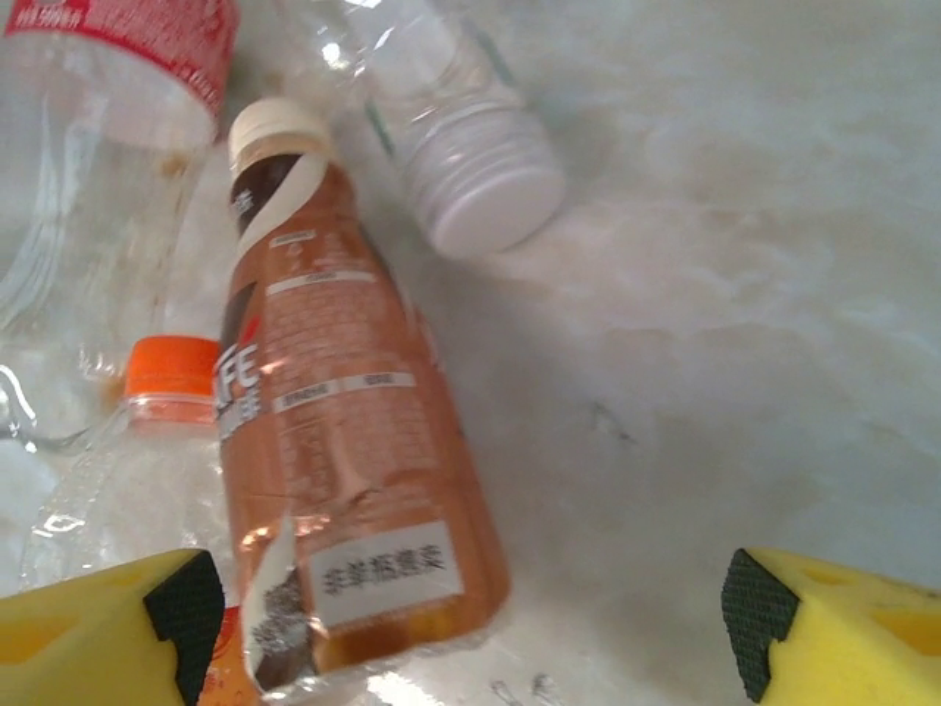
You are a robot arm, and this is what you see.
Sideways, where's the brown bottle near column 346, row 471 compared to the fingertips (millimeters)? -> 25 millimeters left.
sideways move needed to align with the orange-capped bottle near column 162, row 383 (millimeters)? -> 83 millimeters left.
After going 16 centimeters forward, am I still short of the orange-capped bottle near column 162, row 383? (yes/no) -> No.
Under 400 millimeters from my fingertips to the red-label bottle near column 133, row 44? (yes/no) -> Yes.
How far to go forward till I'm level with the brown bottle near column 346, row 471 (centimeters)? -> 2.5 centimeters.
